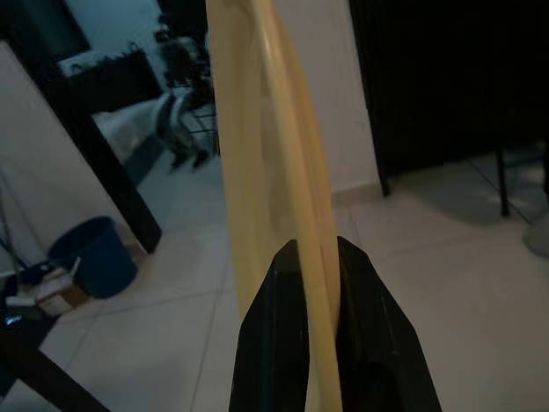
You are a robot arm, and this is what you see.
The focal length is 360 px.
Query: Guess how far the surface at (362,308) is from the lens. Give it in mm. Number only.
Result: 70
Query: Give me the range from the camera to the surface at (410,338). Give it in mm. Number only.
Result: 67
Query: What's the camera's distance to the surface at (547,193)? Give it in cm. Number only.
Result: 98.1
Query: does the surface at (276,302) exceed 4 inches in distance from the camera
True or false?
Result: False.
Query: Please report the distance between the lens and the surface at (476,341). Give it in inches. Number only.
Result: 33.9
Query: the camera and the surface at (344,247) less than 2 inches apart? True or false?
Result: False.
